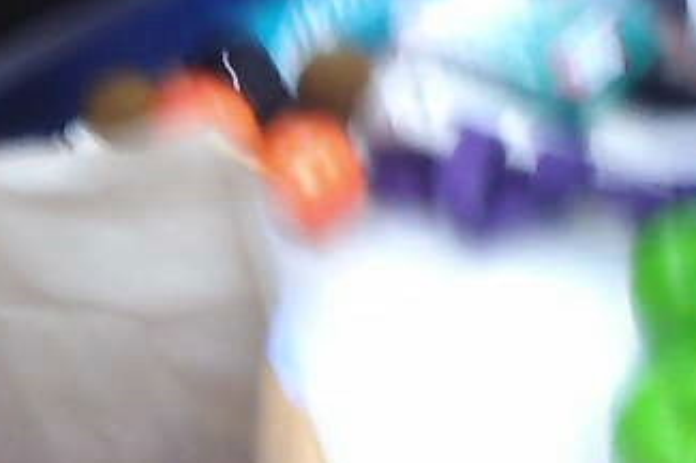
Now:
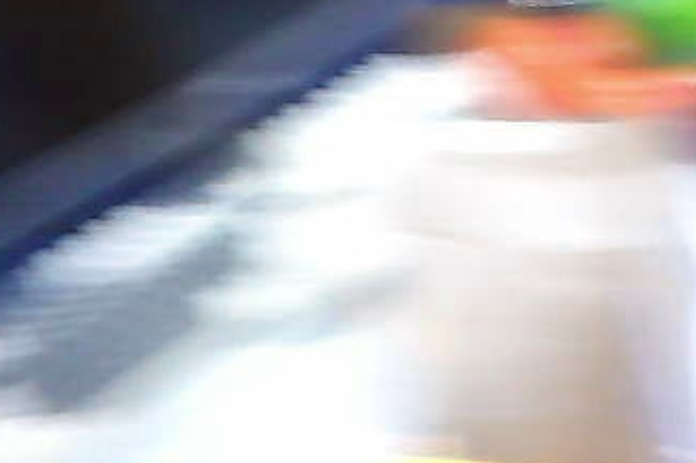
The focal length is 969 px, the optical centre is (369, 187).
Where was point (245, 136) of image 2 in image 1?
out of view
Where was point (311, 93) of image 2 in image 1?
out of view
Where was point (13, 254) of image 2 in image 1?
out of view
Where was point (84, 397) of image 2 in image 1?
out of view
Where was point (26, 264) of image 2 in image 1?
out of view
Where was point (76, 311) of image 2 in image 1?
out of view
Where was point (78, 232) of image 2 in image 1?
out of view
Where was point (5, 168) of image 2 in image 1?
out of view
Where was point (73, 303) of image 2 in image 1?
out of view
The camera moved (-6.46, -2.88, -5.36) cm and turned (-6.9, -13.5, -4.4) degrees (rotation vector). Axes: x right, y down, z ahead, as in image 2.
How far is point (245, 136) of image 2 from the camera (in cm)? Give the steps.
In image 1: out of view, so can't triangulate
Depth ≈ 74.7 cm
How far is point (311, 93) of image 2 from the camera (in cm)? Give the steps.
In image 1: out of view, so can't triangulate
Depth ≈ 78.1 cm
